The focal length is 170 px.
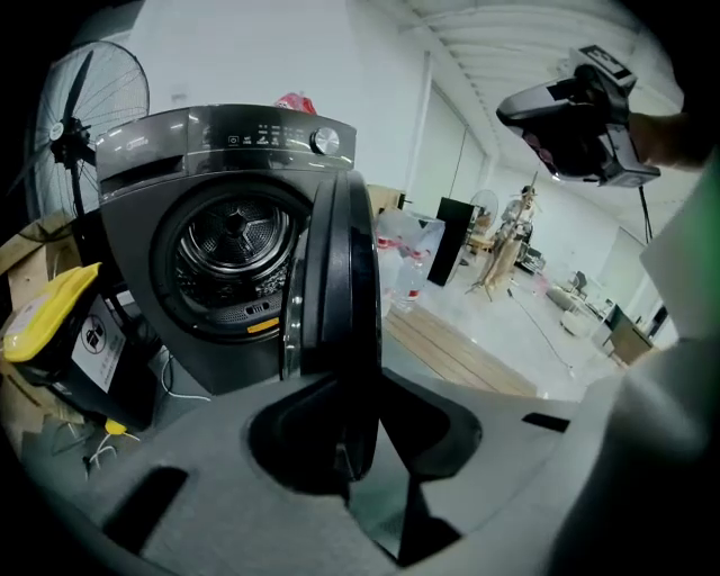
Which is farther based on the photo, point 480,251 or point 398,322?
point 480,251

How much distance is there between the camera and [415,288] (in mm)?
1244

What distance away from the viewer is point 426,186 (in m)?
2.14

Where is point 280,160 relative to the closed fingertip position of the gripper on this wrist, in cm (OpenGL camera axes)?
(-17.0, 31.8, -17.6)

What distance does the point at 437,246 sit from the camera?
1.68 meters

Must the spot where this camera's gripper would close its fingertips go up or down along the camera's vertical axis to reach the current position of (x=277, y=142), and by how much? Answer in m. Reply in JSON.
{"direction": "up", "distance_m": 0.347}

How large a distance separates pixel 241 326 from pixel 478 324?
1.91 m

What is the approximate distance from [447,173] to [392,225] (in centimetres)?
197.3

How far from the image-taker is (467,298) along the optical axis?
1.89 m

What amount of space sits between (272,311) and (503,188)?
585.7 cm

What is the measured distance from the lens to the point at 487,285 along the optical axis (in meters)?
2.00

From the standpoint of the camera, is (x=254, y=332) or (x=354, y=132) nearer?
(x=354, y=132)

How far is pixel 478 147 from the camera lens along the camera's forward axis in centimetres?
271.5

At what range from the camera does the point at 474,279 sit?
238.4cm

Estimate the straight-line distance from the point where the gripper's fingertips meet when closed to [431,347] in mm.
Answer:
1104

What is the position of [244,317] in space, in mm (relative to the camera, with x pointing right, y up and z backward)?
(-354, -96, -465)

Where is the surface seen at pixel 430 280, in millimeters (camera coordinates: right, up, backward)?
(928, 84, -2107)

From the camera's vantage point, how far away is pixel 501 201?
3.57 metres

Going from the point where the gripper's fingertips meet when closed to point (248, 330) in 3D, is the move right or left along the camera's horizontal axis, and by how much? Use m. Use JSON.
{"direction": "left", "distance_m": 0.351}

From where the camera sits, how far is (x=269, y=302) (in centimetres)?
52.1

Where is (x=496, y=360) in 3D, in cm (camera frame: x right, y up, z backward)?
(103.5, -55.4, -101.1)

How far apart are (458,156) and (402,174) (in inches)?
75.87

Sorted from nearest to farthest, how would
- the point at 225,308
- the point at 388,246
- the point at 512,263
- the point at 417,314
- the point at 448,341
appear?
the point at 225,308 < the point at 388,246 < the point at 448,341 < the point at 417,314 < the point at 512,263

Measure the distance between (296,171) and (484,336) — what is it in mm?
1821

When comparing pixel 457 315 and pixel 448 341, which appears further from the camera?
pixel 457 315

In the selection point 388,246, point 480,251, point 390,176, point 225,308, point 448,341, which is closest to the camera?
point 225,308

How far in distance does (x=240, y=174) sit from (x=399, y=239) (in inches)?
54.49
